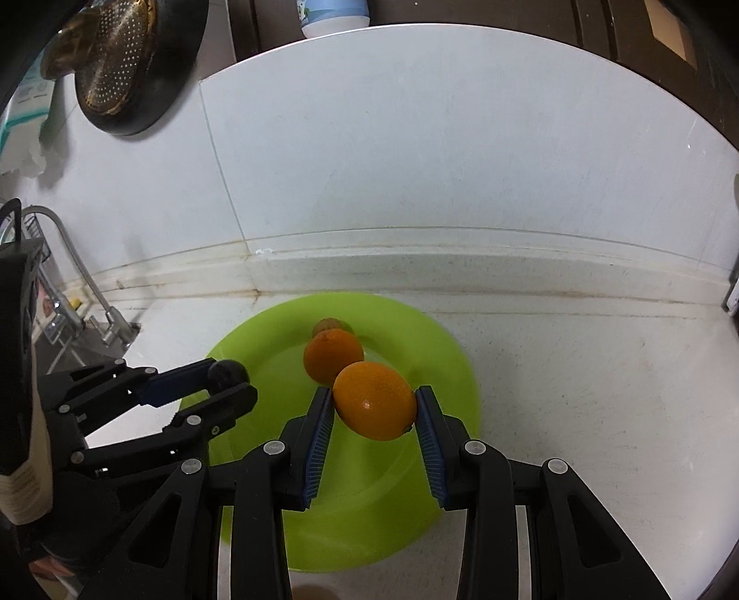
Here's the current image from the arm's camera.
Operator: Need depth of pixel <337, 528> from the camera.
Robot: About 12.3 cm.
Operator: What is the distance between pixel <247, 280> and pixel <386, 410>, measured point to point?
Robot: About 25.6 cm.
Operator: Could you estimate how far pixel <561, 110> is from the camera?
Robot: About 14.3 cm.
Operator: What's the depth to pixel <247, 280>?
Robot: About 29.9 cm.
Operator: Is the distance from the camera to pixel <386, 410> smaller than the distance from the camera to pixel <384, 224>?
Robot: Yep.
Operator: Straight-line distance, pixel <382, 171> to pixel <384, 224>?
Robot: About 5.0 cm.
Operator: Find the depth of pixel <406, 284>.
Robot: About 27.2 cm.
